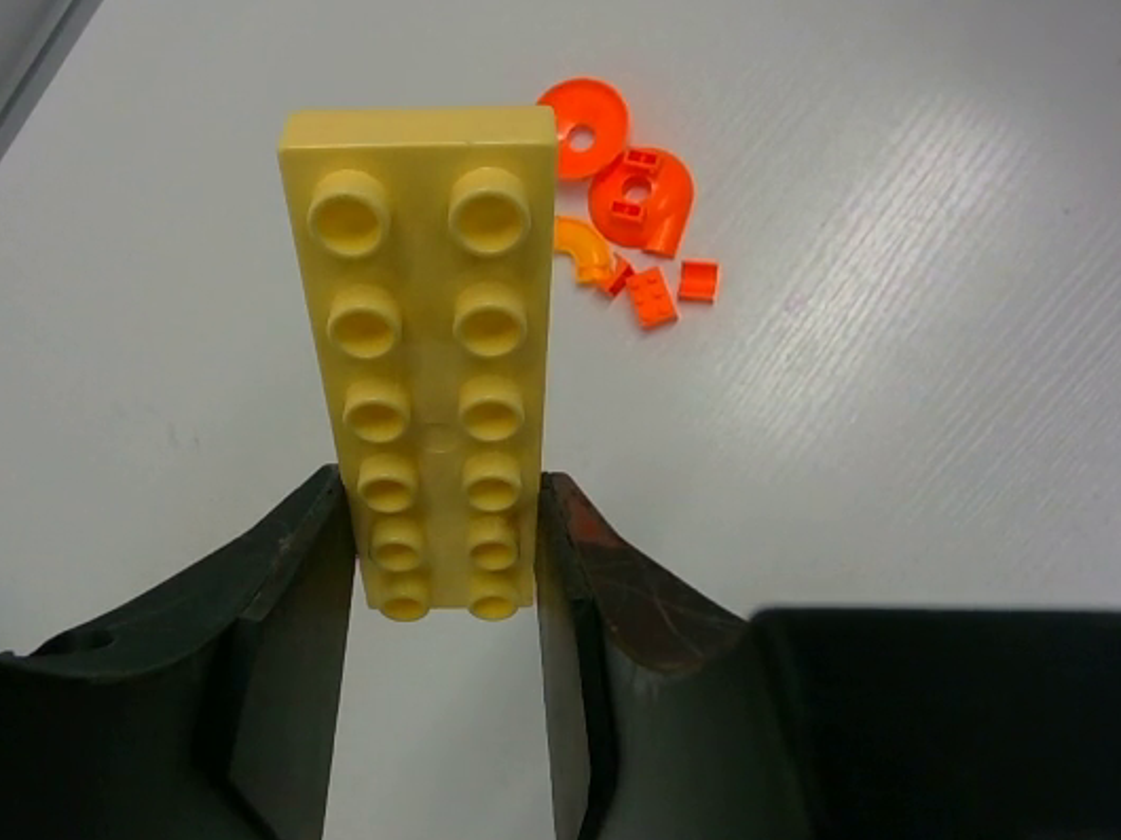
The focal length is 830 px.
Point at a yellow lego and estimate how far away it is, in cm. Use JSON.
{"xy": [419, 206], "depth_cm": 9.8}
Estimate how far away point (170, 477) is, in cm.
43.8
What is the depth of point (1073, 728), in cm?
3.1
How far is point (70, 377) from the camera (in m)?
0.47
